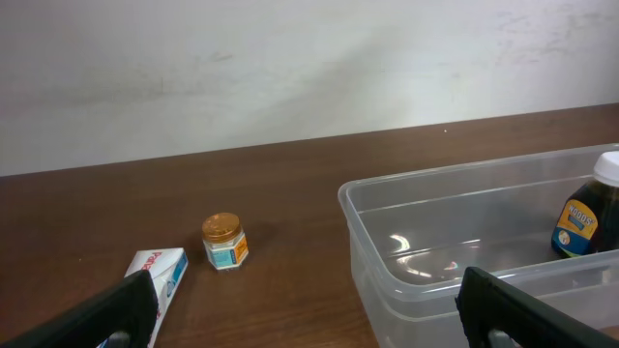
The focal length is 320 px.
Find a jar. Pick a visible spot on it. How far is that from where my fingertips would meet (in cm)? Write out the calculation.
Where the fingertips would meet: at (307, 285), depth ≈ 9.5 cm
Jar: at (224, 240), depth ≈ 31.8 cm
Forward = object depth − fingertip depth = 31.8 − 9.5 = 22.3 cm
Right of the fingertips ≈ -8.6 cm
Down from the fingertips ≈ 3.3 cm
Distance = √(forward² + right² + down²) = √(22.3² + (-8.6)² + 3.3²) = 24.1 cm
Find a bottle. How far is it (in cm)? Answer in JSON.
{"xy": [585, 235], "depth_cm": 28.9}
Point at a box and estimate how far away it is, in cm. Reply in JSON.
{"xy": [446, 218], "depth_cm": 32.2}
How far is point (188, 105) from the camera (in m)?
0.570
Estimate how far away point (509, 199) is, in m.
0.324
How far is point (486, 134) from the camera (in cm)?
60.3
